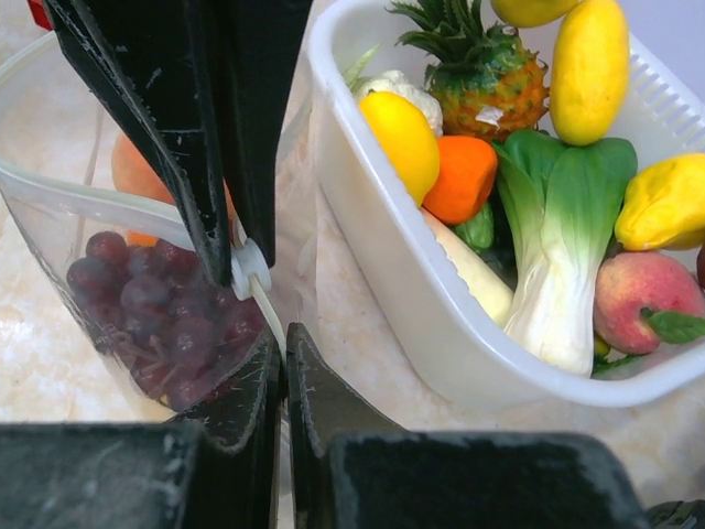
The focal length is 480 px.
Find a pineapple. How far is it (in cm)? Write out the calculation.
Position in the image: (485, 79)
Endpoints: (427, 83), (519, 37)
Size in pixels = sqrt((519 - 427)^2 + (83 - 37)^2) = 103 px
Actual size: about 8.2 cm
Depth = focal length * actual size / size in pixels = 480 * 8.2 / 103 = 38.2 cm
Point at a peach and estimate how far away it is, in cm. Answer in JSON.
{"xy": [647, 283], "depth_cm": 31.6}
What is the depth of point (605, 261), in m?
0.34
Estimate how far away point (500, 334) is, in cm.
24.7
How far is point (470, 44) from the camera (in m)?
0.38
